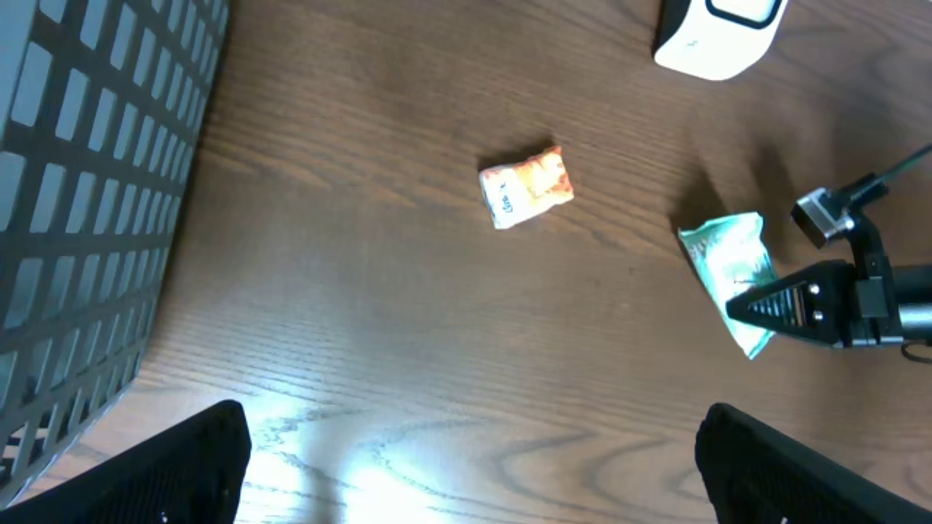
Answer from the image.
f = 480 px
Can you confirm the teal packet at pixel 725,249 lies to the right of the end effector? Yes.
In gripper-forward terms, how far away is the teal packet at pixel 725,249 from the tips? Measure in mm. 329 millimeters.
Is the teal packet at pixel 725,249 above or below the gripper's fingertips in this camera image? Above.
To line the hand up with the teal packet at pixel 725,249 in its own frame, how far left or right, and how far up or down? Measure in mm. Right 238 millimeters / down 109 millimeters.
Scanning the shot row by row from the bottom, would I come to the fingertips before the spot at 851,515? No.
